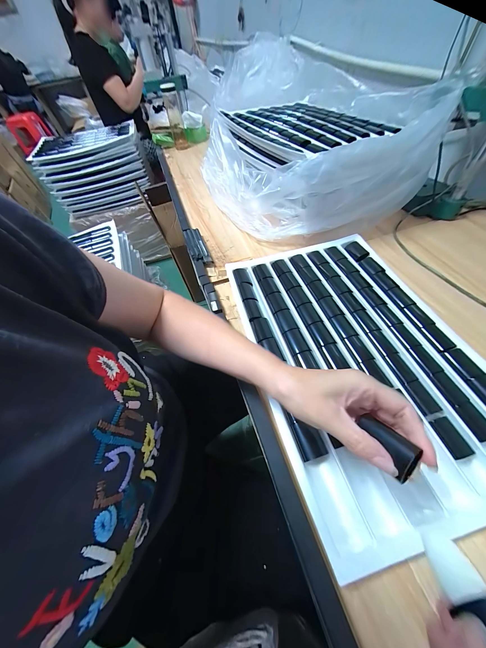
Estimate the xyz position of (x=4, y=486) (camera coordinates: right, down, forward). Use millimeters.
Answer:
(-147, 100, 134)

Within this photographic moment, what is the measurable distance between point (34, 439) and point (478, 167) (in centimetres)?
88.5

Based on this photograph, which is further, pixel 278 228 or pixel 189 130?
pixel 189 130

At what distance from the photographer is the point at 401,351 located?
0.35 meters

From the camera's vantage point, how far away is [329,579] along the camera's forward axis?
22.3cm

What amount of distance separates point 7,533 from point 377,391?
278mm

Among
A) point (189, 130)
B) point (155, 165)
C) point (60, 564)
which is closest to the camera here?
point (60, 564)

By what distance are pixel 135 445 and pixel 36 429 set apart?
0.08 metres

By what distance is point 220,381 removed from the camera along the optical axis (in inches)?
20.51

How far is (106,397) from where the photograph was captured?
194 mm

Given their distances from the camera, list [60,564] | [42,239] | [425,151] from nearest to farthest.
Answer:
[60,564], [42,239], [425,151]

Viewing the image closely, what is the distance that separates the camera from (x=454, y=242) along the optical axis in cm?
53.1

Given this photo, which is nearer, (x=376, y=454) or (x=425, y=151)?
(x=376, y=454)

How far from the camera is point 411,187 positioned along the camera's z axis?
512 millimetres

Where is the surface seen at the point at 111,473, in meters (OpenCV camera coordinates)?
(-0.112, 0.128, 0.186)

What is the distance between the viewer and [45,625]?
13.9 centimetres

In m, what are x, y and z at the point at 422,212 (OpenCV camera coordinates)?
(0.483, -0.300, 0.583)

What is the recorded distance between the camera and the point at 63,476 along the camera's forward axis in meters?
0.16

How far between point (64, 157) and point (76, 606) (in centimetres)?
162.5

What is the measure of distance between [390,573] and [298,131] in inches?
30.93

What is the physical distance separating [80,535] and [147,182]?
1.44m

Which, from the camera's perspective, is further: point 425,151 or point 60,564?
point 425,151

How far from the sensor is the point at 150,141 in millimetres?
1389
